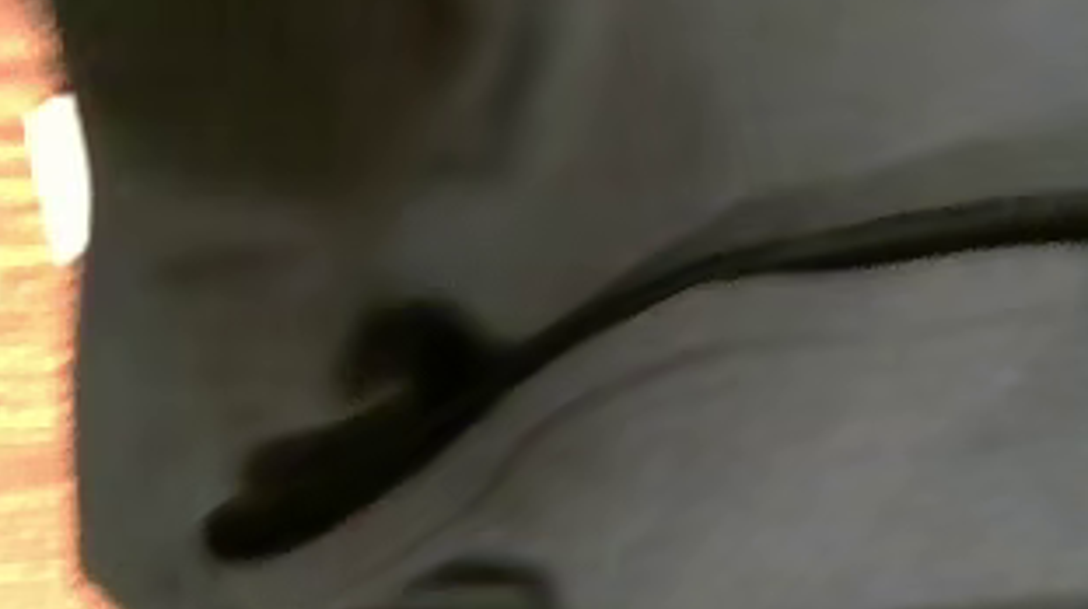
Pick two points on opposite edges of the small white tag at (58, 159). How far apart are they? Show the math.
Actual size ≈ 2.5 cm
Opposite edges: (48, 101), (76, 256)
Size in the image = √((76 - 48)² + (256 - 101)²) = 158 px
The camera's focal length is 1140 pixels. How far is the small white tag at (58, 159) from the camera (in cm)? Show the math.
Depth = focal length · actual size / size in the image = 1140 · 2.5 / 158 = 18.0 cm
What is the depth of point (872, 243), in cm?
18.2
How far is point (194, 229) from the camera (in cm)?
17.4
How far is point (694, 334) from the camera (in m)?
0.189
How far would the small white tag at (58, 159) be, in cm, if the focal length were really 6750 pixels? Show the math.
Depth = focal length · actual size / size in the image = 6750 · 2.5 / 158 = 106.8 cm
